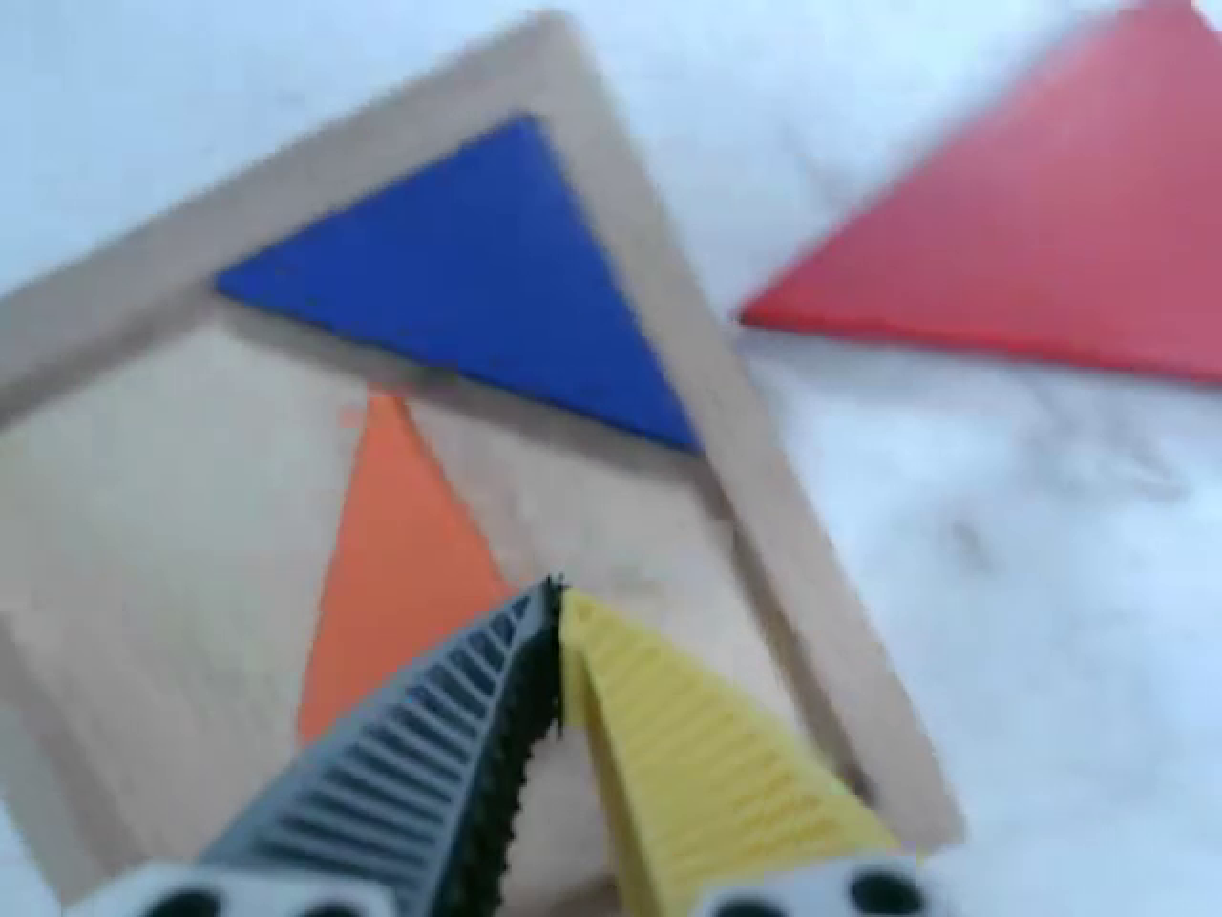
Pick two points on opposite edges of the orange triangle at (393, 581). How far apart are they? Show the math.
True size ≈ 2.4 cm
Endpoints: (331, 566), (498, 607)
Size in pixels = √((498 - 331)² + (607 - 566)²) = 172 px
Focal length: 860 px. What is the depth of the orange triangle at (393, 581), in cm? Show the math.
Depth = focal length × true size / size in pixels = 860 × 2.4 / 172 = 12.0 cm
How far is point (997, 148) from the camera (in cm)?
11.0
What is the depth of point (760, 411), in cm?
11.3
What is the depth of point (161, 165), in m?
0.122
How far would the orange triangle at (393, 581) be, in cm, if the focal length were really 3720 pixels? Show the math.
Depth = focal length × true size / size in pixels = 3720 × 2.4 / 172 = 51.9 cm
